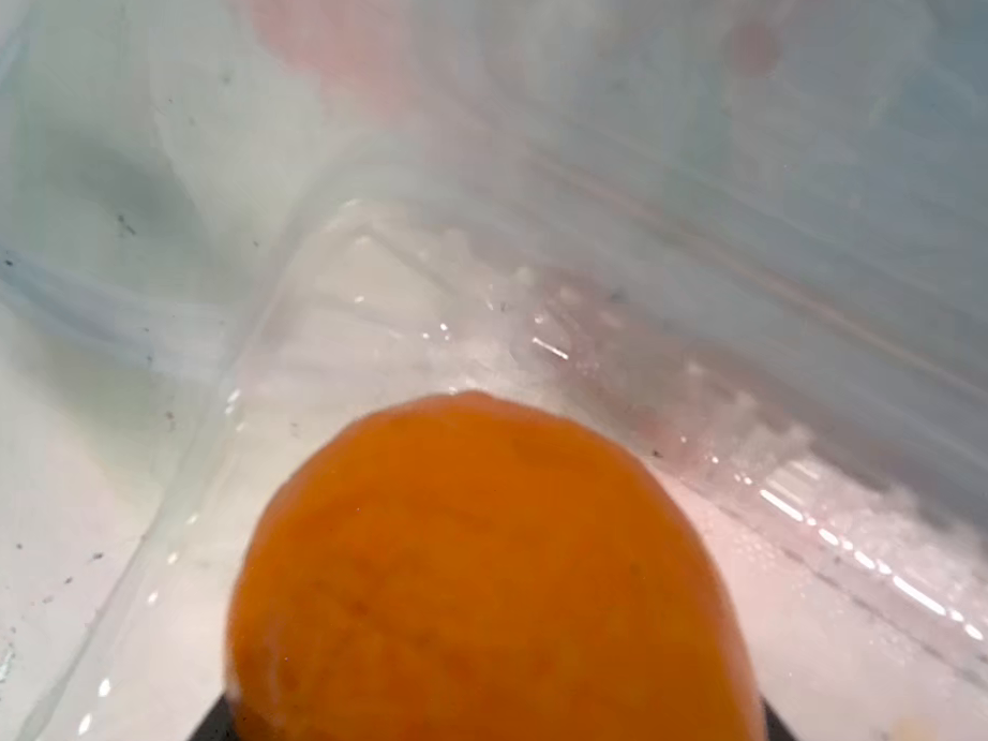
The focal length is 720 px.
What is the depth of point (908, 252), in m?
0.110
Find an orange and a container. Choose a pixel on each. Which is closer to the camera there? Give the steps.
Orange: pixel (496, 690), depth ≈ 6.2 cm
Container: pixel (940, 171), depth ≈ 10.7 cm
Depths: 6.2 < 10.7
Closer: orange
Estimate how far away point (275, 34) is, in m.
0.163
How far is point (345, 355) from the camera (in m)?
0.160
